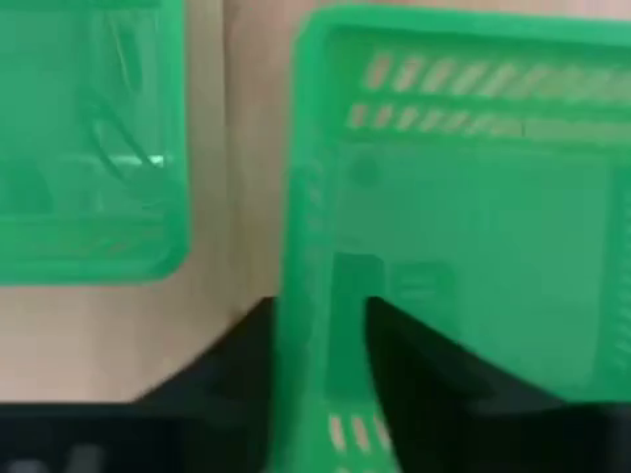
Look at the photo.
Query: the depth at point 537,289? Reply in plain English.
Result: Roughly 137 mm.
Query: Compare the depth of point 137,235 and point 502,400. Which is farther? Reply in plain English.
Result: Point 137,235 is more distant.
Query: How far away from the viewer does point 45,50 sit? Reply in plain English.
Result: It's about 126 mm away.
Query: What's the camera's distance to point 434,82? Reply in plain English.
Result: Point 434,82 sits about 109 mm away.
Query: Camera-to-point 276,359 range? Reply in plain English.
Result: Maybe 84 mm.
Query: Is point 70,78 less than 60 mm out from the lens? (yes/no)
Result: no
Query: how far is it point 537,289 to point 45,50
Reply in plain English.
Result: About 171 mm apart.
